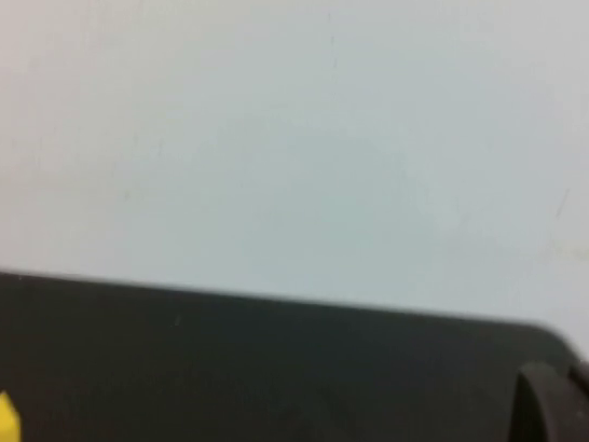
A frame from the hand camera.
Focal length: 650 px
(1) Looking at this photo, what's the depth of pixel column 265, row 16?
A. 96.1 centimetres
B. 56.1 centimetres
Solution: B
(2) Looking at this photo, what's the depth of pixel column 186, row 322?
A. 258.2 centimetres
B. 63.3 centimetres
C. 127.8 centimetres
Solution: B
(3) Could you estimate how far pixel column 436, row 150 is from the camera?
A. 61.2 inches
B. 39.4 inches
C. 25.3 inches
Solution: C
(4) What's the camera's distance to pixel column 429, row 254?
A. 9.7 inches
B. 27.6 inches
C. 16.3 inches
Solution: B
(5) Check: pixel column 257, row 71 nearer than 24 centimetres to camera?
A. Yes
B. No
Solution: B
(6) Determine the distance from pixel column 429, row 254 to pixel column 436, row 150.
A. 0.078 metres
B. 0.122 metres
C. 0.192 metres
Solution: B
